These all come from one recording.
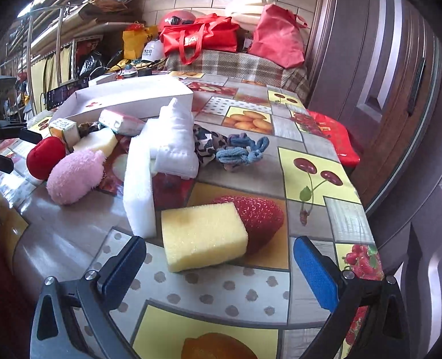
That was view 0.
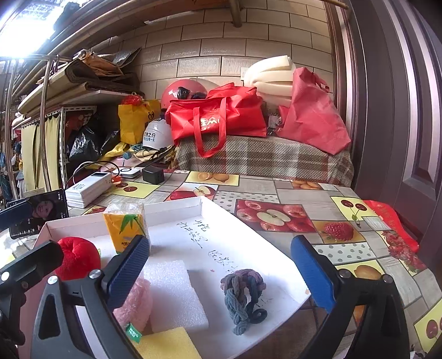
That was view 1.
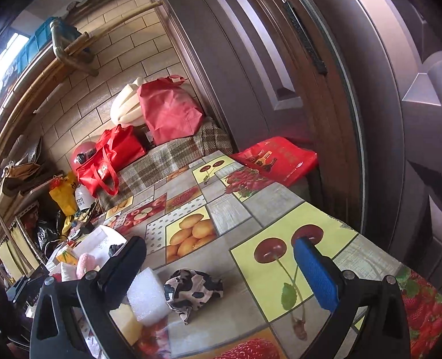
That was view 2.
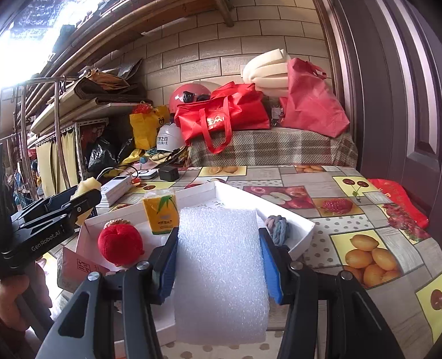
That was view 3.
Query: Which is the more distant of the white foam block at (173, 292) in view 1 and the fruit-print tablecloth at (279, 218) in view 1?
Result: The fruit-print tablecloth is further.
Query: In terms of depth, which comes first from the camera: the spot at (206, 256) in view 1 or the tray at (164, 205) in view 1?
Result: The spot at (206, 256) in view 1, it seems.
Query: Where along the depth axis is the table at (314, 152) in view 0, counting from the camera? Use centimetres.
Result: Close to 27.8 cm.
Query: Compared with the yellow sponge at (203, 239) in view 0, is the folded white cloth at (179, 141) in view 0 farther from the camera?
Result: yes
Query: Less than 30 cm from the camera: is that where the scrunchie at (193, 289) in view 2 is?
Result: yes
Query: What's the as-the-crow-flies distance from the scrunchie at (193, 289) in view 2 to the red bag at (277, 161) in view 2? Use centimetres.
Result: It's about 57.1 cm.
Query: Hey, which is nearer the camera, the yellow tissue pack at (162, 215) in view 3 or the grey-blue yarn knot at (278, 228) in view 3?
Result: Should be the grey-blue yarn knot.
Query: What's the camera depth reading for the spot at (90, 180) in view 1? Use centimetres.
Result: Roughly 36.7 cm.
